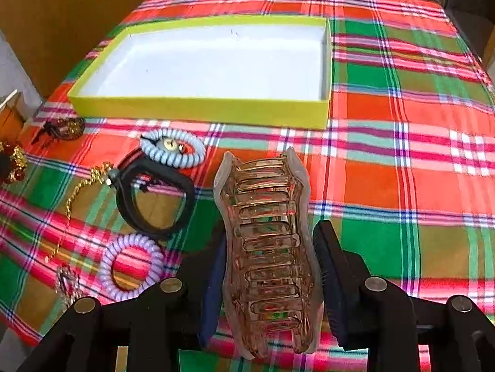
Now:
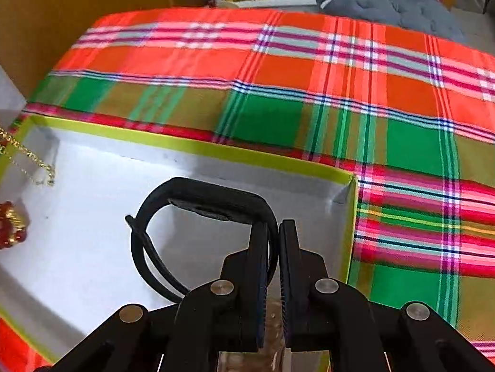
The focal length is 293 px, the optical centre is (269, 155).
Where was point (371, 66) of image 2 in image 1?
[334, 3]
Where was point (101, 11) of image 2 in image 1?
[124, 9]
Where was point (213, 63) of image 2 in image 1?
[245, 6]
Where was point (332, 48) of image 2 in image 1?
out of view
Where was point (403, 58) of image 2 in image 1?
[353, 0]
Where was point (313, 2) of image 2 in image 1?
hidden
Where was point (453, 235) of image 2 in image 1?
[388, 56]
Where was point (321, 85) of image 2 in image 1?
[307, 10]
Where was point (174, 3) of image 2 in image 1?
hidden
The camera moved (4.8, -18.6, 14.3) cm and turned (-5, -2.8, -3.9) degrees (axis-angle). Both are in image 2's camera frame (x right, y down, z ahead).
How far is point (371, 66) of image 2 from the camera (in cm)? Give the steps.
Same point in image 1: (334, 3)
Lens distortion: too large to triangulate
Estimated depth ≈ 23.8 cm
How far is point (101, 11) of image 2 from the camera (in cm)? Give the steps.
Same point in image 1: (124, 9)
Lens distortion: too large to triangulate
Estimated depth ≈ 60.5 cm
